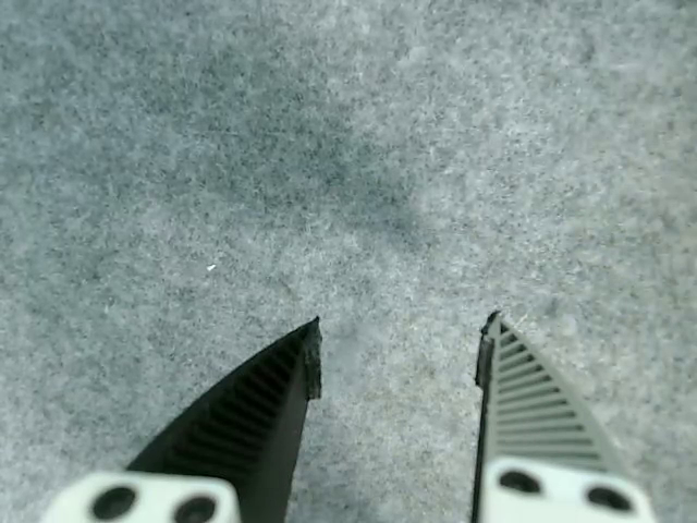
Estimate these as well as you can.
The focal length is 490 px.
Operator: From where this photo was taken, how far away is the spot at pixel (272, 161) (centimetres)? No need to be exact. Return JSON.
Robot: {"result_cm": 15}
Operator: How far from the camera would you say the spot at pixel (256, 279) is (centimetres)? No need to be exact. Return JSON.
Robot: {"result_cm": 16}
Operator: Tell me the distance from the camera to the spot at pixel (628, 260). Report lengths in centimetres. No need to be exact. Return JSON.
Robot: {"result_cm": 15}
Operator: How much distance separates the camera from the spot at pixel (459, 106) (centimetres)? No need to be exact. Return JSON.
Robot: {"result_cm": 15}
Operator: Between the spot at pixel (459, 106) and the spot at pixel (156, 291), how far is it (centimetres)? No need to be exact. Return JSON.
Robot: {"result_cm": 11}
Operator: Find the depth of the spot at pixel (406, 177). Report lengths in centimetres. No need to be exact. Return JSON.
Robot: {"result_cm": 15}
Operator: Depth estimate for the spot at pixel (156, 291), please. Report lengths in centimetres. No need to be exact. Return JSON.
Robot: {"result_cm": 16}
